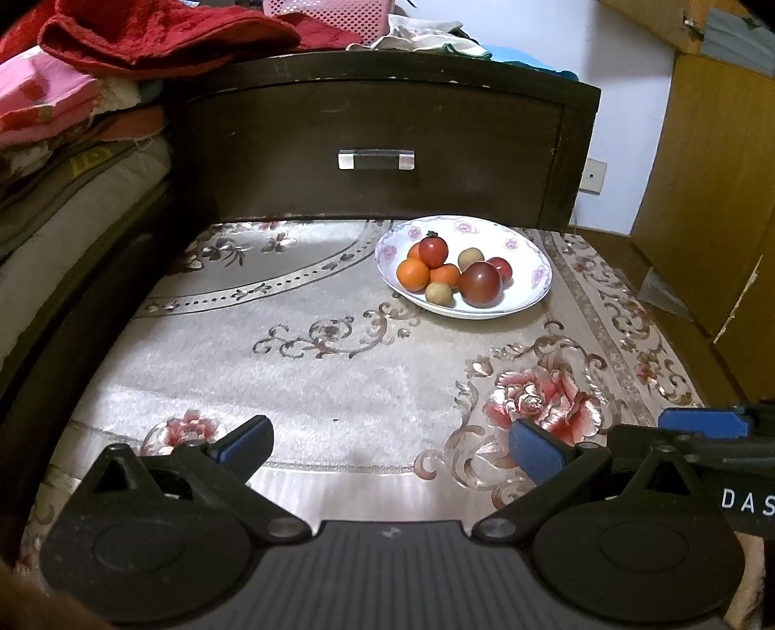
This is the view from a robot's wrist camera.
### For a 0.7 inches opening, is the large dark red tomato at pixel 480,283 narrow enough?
Nope.

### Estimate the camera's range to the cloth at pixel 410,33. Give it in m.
0.339 meters from the camera.

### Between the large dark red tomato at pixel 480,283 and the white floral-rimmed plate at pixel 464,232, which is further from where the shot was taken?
The white floral-rimmed plate, it's more distant.

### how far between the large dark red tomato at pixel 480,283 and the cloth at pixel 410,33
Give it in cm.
About 34.4 centimeters apart.

